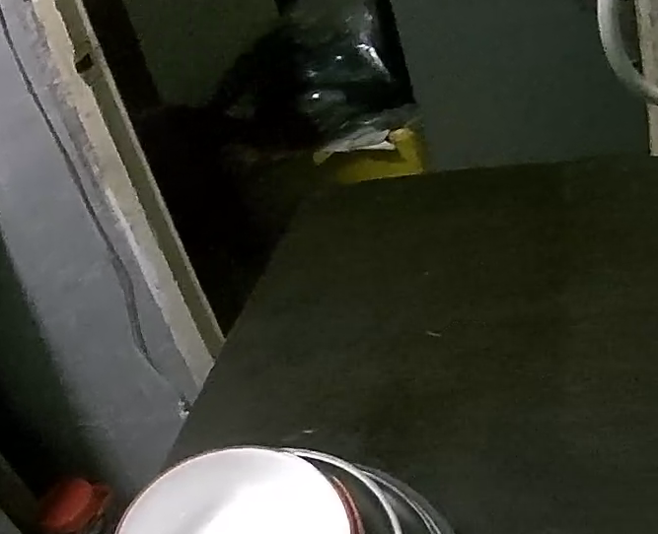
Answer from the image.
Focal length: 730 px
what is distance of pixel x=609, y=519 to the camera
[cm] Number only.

28.2

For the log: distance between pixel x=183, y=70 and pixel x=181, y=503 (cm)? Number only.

170.6

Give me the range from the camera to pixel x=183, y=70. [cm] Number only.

181.8

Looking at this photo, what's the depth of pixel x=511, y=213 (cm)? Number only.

52.7

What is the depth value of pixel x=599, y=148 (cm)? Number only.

119.2

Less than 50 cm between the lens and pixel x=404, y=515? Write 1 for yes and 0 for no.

1

